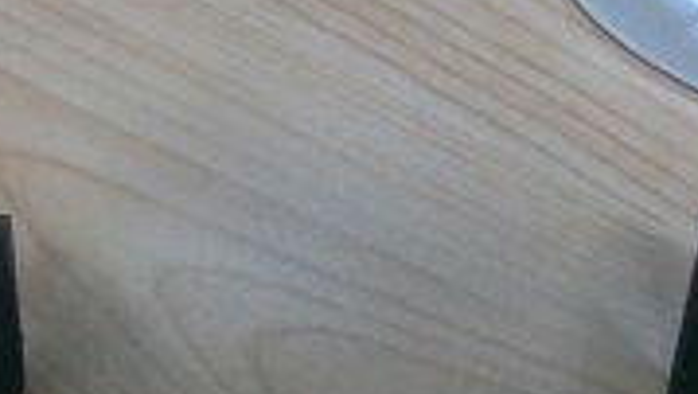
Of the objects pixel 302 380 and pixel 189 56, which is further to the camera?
pixel 189 56

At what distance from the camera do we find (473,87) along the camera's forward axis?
0.413 feet

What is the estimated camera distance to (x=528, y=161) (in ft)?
0.394

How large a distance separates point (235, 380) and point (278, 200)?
0.084 feet

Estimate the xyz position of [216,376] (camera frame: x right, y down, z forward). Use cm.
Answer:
(-1.6, 2.2, 10.1)

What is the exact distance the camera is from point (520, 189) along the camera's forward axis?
118 millimetres

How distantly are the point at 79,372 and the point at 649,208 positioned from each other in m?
0.077

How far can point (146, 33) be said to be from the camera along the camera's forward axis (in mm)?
127

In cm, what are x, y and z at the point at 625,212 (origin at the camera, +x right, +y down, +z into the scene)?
(3.7, 0.2, 11.7)

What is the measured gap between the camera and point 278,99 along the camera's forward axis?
0.401 ft

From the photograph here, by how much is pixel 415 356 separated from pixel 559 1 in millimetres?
63

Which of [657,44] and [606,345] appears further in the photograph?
[657,44]

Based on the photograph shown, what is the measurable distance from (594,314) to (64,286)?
67 millimetres

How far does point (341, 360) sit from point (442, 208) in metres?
0.026

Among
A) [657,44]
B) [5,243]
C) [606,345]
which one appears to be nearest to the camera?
[5,243]

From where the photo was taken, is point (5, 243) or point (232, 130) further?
point (232, 130)

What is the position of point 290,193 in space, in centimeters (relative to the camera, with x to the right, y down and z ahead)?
(-0.8, 0.0, 11.5)

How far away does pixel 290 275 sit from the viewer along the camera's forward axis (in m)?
0.109

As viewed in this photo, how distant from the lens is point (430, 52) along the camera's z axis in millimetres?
129

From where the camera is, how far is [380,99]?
124 mm

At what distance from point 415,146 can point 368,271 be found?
2.1cm

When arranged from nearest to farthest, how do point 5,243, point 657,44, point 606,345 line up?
point 5,243, point 606,345, point 657,44

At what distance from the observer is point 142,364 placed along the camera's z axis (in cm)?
10.1
